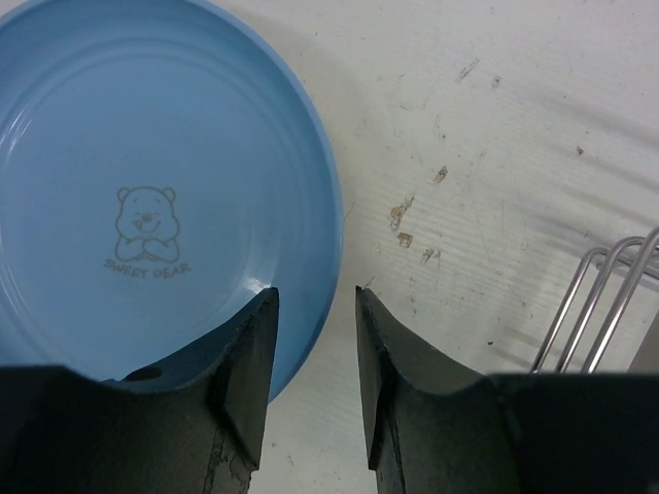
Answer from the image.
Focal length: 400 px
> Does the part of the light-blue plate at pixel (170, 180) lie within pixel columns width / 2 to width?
no
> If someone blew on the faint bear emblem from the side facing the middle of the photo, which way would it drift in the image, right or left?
left
